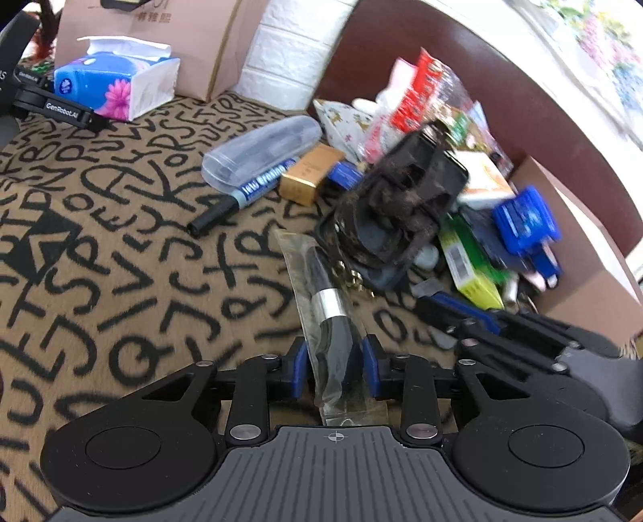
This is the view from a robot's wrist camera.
> What is the Euclidean distance between pixel x=108, y=220 and the marker at pixel x=242, y=196 in metres?
About 0.104m.
> Checking: how far is the letter-print cloth at pixel x=99, y=241 from my camera right now in metres?
I'd say 0.151m.
> How far away from the viewer does the marker at pixel x=242, y=196 sit in metres?
Around 0.216m.
> Which sits closer to the camera, the tissue pack at pixel x=116, y=82 or pixel x=108, y=220, in this frame?
Pixel x=108, y=220, by the look of it.
> Range to the black brush at pixel x=328, y=310 in metres?
0.152m.
